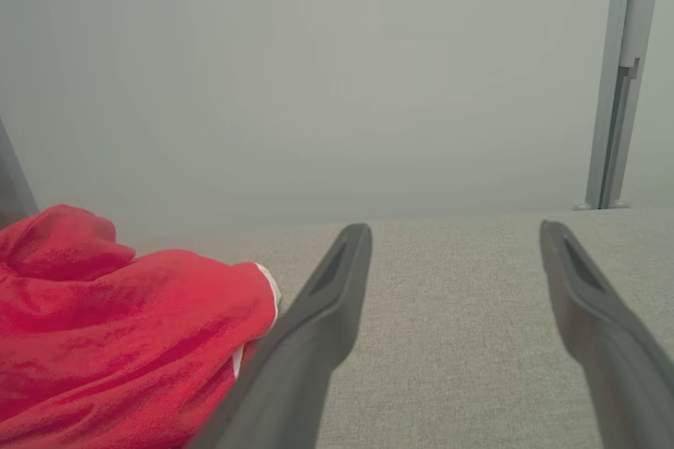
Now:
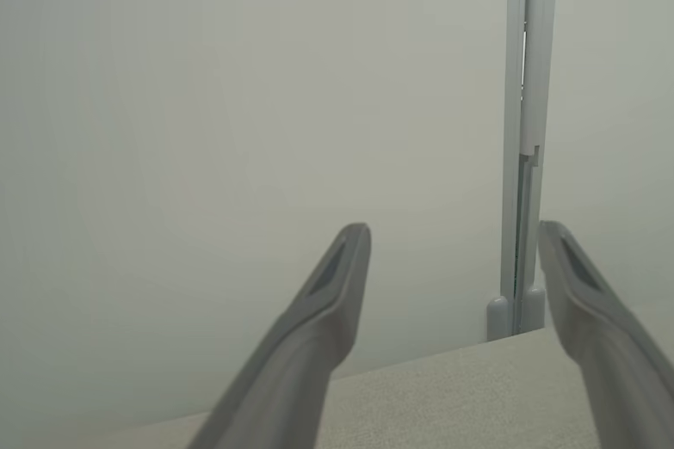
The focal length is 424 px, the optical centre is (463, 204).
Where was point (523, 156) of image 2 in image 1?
[622, 68]
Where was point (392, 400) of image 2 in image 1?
[475, 224]
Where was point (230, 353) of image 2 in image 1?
[355, 213]
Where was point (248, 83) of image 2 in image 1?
out of view
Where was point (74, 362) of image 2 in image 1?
[246, 200]
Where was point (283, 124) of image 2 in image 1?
[411, 22]
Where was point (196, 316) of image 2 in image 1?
[333, 178]
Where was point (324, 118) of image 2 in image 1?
[444, 19]
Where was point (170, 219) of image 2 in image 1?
[321, 95]
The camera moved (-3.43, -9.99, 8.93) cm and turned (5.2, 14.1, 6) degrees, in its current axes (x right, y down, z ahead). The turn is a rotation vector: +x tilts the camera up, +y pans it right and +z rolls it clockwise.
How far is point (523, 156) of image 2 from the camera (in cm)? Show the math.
Same point in image 1: (622, 68)
Lens distortion: small
With the camera's turn undone = (622, 68) rotated by (-5.2, -14.1, -6) degrees = (497, 106)
Parallax in y = 106 - 156 = -50 px
Pixels from centre = 106 - 204 = -98 px
Depth = (focal length × move down - pixels from centre × move ahead) / parallax = (424 × (-9.99) - (-98) × 8.93) / (-50) = (-4235.76 - (-875.14)) / (-50) = -3360.62 / (-50) = 67.2 cm
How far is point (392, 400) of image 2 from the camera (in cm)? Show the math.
Same point in image 1: (475, 224)
Lens distortion: small
With the camera's turn undone = (475, 224) rotated by (-5.2, -14.1, -6) degrees = (373, 268)
Parallax in y = 268 - 400 = -132 px
Pixels from centre = 268 - 204 = 64 px
Depth = (focal length × move down - pixels from centre × move ahead) / parallax = (424 × (-9.99) - 64 × 8.93) / (-132) = (-4235.76 - 571.52) / (-132) = -4807.28 / (-132) = 36.4 cm
